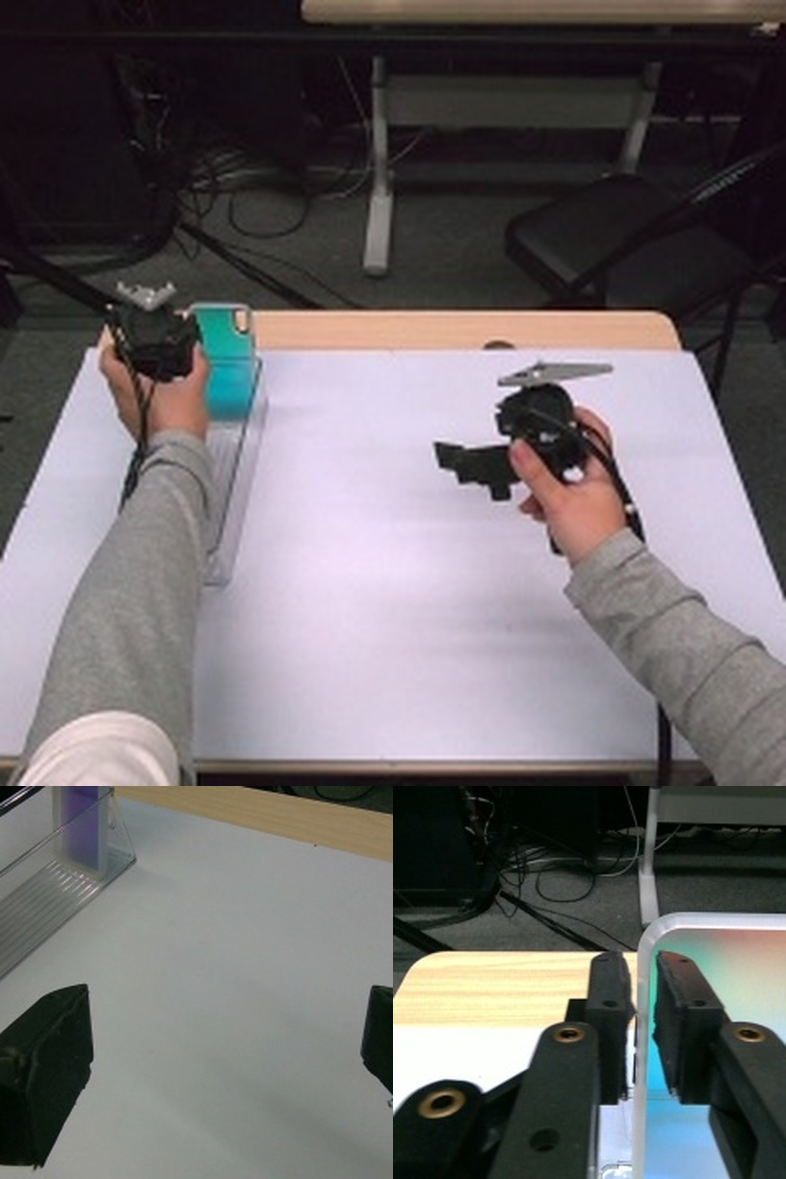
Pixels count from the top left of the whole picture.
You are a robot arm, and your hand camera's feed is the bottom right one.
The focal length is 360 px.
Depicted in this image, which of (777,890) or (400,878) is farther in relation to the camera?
(777,890)

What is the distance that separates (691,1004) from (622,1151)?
0.427 ft

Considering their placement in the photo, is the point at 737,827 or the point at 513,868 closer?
the point at 513,868

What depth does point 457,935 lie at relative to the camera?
4.354ft

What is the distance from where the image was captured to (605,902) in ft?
4.703

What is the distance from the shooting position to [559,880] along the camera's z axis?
61.34 inches

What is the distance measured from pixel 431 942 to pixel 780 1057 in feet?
4.106

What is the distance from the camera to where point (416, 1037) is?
0.776 ft

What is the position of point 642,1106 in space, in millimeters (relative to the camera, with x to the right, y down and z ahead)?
(17, 39, 112)

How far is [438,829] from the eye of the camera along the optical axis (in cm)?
119.1

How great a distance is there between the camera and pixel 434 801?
1.133 metres

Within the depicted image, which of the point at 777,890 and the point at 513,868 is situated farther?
the point at 513,868

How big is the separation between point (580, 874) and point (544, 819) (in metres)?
0.276

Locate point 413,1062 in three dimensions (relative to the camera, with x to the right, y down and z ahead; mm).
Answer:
(-106, 48, 224)

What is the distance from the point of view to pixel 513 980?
0.967 ft

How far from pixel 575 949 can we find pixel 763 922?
3.840 feet

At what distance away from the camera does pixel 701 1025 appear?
7.6 cm
